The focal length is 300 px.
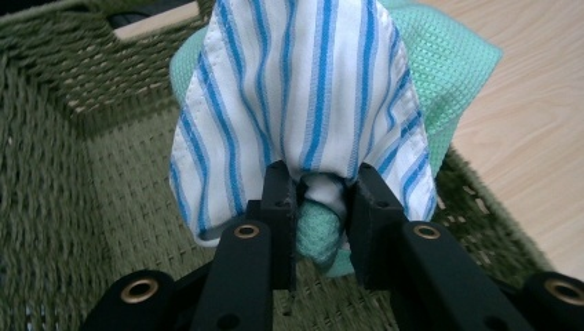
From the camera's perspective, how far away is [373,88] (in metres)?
0.085

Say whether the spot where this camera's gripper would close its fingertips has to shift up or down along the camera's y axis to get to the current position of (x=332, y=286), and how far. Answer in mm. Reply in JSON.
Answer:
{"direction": "down", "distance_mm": 93}

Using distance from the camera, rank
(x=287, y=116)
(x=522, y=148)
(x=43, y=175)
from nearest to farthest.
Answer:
(x=287, y=116) → (x=43, y=175) → (x=522, y=148)

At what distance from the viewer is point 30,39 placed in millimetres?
247

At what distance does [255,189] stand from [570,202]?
0.318m

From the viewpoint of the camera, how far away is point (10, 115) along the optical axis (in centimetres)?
22.5

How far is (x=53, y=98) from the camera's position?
0.287 meters

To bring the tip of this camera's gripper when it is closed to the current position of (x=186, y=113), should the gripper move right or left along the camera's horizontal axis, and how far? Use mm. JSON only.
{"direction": "left", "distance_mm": 46}

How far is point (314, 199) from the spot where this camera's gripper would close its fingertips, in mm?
24

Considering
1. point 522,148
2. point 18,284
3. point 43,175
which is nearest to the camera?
point 18,284

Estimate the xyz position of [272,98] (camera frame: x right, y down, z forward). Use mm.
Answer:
(-6, -21, 93)

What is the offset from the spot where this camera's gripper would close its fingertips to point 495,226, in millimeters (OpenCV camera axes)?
(101, 26, 49)

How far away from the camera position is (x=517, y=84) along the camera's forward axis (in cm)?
32.9

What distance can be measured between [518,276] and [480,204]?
4.5 cm

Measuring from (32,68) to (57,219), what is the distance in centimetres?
14.5

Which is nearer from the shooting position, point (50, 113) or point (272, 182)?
point (272, 182)

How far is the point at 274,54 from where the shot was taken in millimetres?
89

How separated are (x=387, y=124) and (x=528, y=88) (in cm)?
33.2

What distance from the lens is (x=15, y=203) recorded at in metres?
0.199

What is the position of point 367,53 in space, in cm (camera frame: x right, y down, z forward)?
(2.1, -3.2, 8.4)

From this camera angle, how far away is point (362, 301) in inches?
9.59

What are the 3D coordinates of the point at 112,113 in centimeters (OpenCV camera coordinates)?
(-19.8, -5.7, 32.7)

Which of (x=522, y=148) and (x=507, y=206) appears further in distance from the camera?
(x=522, y=148)

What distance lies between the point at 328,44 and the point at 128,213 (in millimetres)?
268

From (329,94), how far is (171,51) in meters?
0.285

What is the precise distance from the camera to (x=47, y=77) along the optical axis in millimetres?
277

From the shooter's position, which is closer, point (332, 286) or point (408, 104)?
point (408, 104)
